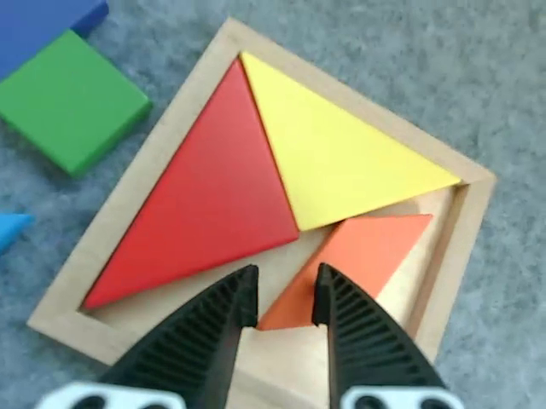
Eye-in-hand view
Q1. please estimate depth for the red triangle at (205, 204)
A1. It's about 5.1 in away.

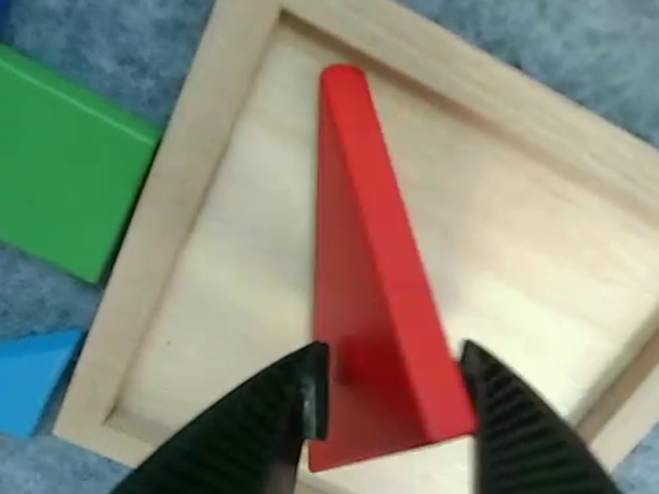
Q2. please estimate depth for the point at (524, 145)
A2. It's about 4.6 in away.

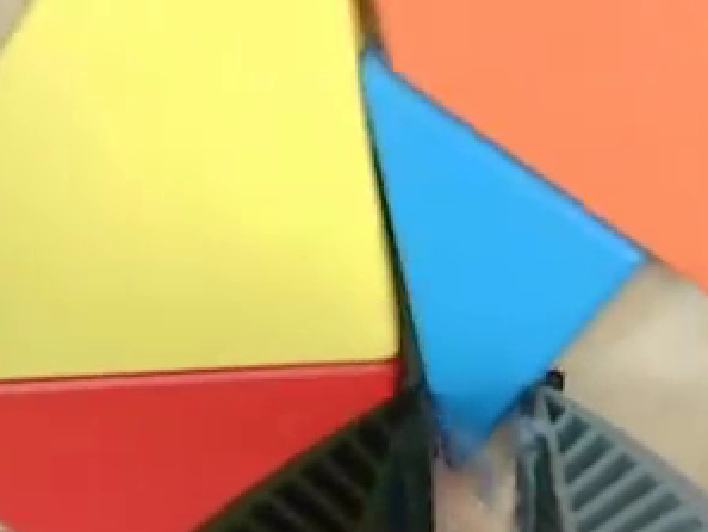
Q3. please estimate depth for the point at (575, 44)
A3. It's about 4.0 in away.

